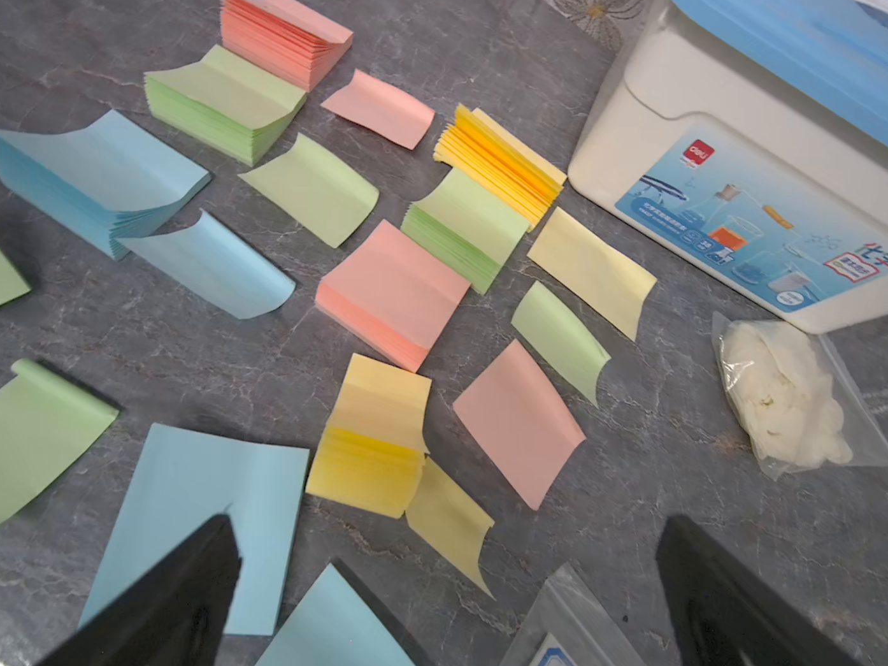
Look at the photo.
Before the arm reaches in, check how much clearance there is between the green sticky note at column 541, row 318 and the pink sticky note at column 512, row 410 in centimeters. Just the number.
1.1
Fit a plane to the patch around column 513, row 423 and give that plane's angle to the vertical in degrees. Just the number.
87
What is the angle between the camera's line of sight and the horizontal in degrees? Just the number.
62
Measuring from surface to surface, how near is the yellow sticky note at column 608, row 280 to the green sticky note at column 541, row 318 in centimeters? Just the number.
2.1
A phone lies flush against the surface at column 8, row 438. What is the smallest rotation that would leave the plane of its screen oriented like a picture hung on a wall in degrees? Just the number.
89
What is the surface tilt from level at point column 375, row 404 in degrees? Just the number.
21
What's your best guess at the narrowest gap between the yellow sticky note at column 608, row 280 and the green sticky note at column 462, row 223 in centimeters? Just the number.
1.3
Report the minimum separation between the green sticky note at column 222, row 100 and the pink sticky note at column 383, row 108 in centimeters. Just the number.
1.5
